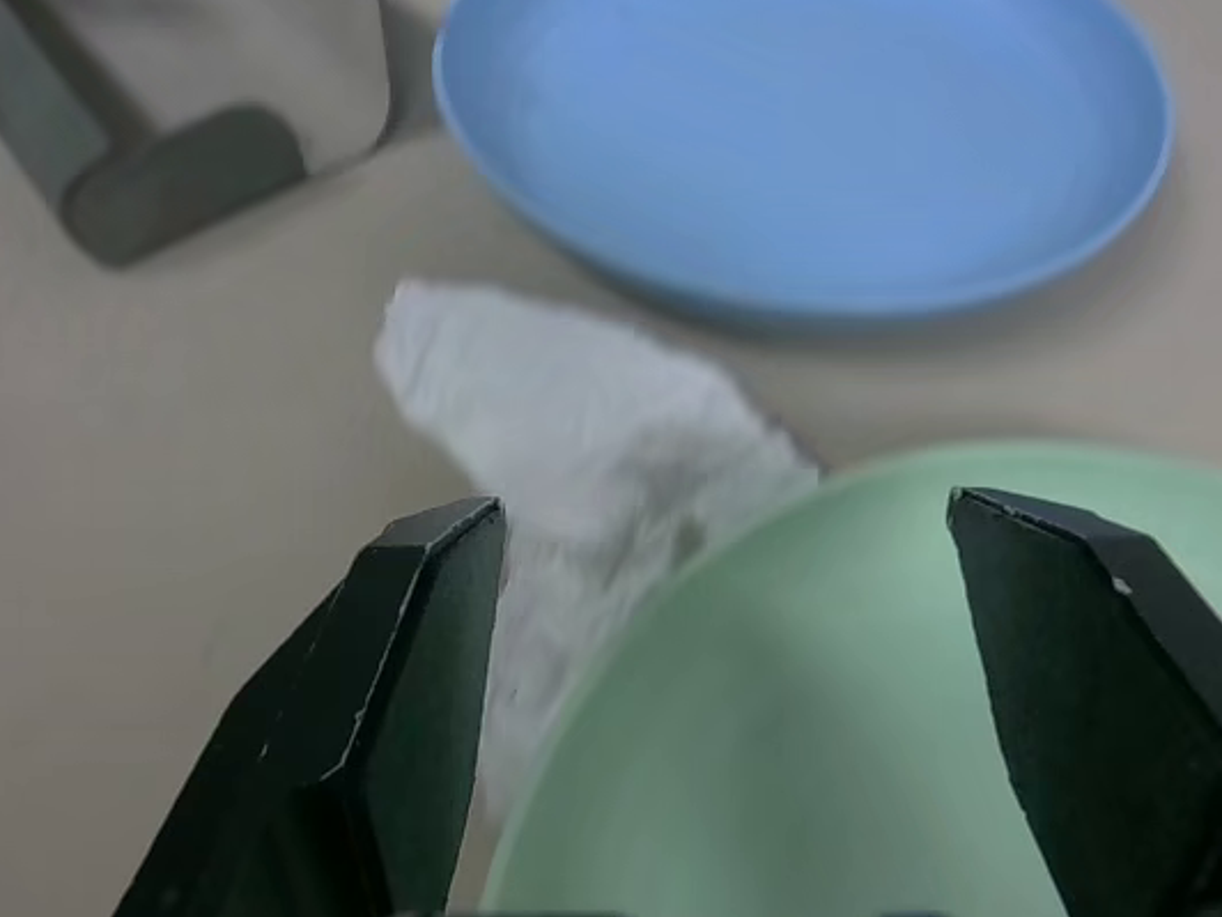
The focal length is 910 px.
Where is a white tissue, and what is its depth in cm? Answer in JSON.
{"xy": [625, 453], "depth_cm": 16.0}
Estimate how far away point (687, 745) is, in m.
0.151
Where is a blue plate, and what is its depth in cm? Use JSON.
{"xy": [784, 104], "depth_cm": 25.6}
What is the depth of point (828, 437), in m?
0.190
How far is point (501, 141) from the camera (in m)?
0.233
